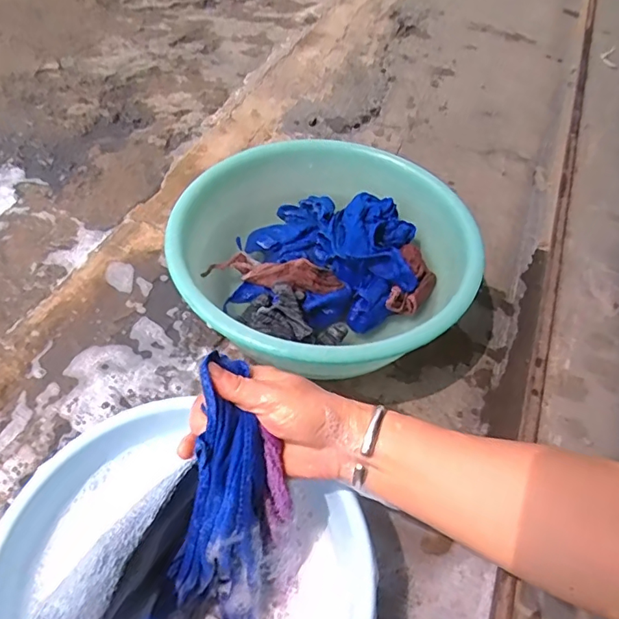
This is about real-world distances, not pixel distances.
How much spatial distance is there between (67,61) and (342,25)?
0.61 m

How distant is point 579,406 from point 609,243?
0.31 metres

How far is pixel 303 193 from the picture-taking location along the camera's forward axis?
0.74m

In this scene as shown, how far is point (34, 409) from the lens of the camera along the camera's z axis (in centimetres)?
56.6

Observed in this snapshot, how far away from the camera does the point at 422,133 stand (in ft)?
3.09

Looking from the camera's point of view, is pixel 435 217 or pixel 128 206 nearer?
pixel 435 217

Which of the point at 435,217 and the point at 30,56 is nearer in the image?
the point at 435,217

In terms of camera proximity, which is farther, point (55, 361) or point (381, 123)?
point (381, 123)

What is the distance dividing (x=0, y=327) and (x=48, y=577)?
0.34 meters

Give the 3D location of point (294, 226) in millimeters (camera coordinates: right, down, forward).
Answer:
(-20, -113, 699)

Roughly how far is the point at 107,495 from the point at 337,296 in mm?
311

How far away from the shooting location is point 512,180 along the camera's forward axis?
85.8 cm

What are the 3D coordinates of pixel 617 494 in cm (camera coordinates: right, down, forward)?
(17.4, 10.5, 29.2)

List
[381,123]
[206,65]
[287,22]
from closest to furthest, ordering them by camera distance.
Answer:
[381,123] < [206,65] < [287,22]

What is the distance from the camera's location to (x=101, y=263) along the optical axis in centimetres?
70.0

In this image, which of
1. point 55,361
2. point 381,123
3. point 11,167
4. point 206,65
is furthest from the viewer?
point 206,65

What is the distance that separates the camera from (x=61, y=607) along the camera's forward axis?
309 millimetres

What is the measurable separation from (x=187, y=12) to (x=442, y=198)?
96.1cm

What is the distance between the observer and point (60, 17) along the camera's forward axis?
1.24 meters

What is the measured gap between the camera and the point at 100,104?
98.1 cm

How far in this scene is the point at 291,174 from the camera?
2.347 ft

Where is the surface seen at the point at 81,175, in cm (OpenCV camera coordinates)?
(-37.0, -21.7, 83.7)

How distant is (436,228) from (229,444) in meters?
0.42
